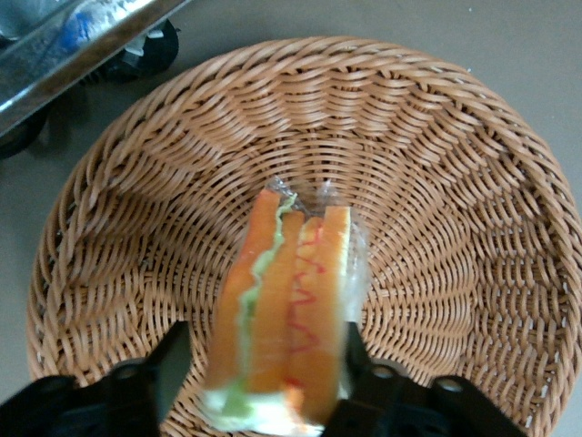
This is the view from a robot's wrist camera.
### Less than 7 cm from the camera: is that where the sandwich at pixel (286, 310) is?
No.

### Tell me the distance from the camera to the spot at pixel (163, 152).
About 17.3 cm.

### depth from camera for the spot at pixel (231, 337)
About 11.6 cm.

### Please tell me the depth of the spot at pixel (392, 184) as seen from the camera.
About 21.4 cm.

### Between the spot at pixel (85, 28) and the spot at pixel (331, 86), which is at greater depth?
The spot at pixel (331, 86).

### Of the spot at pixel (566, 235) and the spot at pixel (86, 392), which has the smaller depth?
The spot at pixel (86, 392).

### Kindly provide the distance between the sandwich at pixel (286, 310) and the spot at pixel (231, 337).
About 2.1 cm.

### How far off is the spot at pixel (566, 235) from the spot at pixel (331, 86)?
About 14.5 cm.

